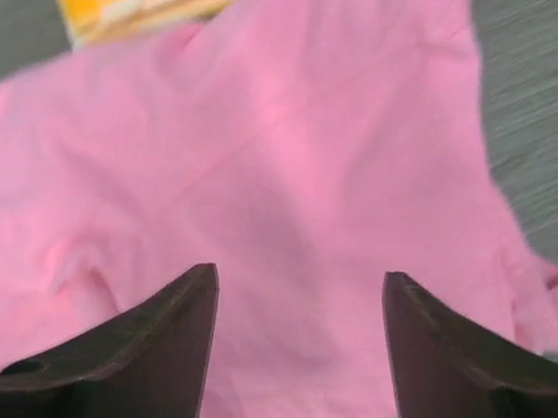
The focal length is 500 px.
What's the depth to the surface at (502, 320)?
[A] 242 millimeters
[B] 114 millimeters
A
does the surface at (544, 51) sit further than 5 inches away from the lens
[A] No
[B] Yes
B
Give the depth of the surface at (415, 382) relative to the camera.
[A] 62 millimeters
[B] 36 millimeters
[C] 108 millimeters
C
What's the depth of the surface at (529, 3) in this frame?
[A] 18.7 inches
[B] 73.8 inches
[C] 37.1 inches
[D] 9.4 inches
D
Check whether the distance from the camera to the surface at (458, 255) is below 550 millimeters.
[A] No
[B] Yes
B
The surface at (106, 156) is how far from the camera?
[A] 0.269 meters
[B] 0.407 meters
A
